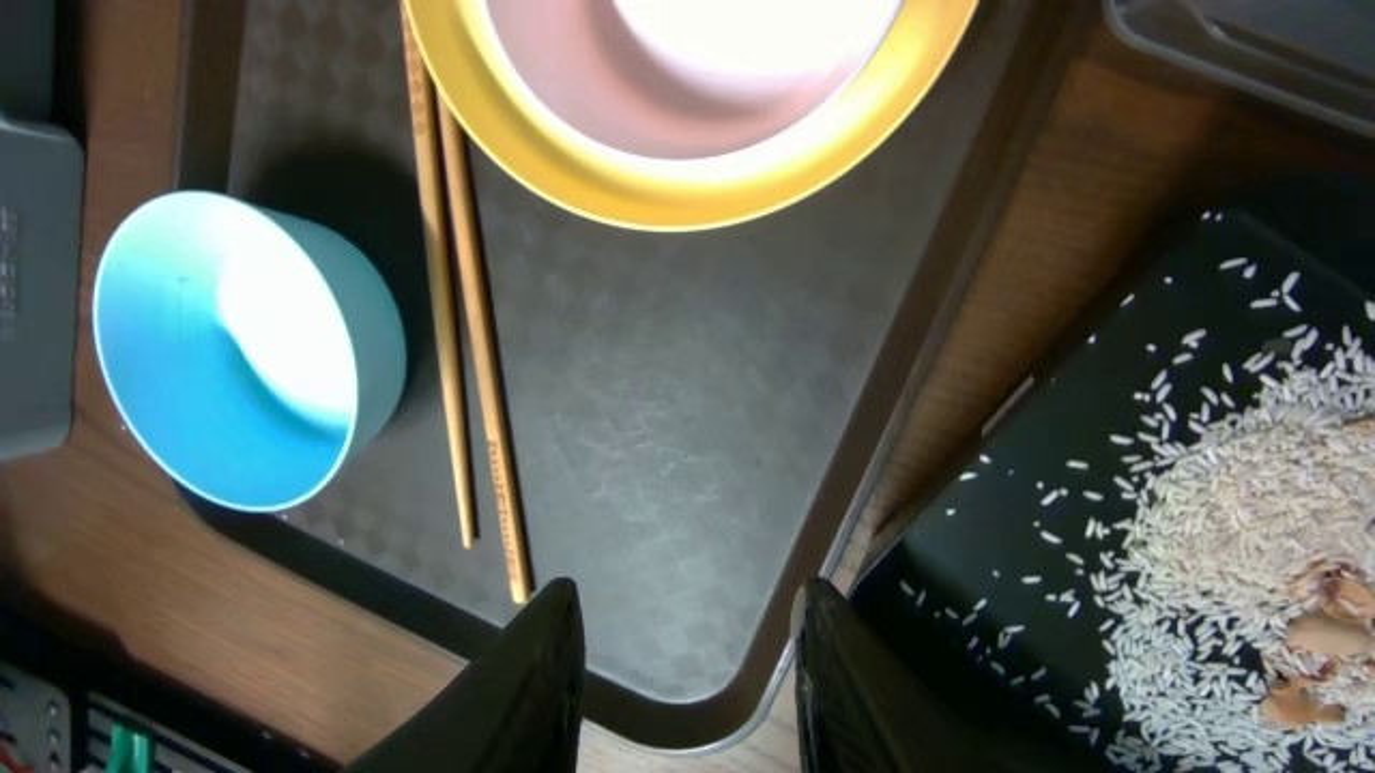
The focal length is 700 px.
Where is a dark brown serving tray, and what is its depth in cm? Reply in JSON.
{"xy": [718, 353], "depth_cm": 25.3}
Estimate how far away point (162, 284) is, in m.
0.274
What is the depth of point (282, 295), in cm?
29.5
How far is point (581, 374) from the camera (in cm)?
26.9
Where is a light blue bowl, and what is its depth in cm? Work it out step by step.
Location: (250, 342)
Opposite edges: (137, 439), (341, 236)
Size in pixels = √((341 − 137)² + (439 − 236)²) = 288 px
Physical size ≈ 11.6 cm
Depth = focal length × physical size ÷ size in pixels = 700 × 11.6 ÷ 288 = 28.2 cm
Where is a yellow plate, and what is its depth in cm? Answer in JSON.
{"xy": [632, 192], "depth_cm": 23.6}
